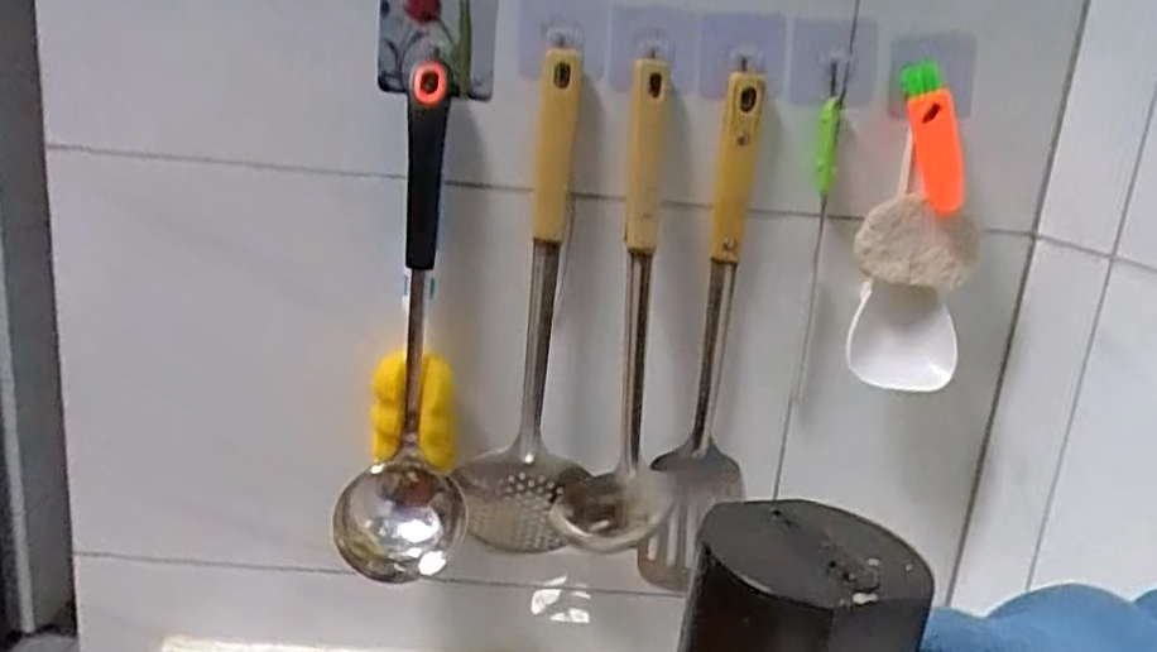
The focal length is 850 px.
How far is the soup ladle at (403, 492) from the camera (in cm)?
54.4
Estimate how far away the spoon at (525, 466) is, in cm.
57.8
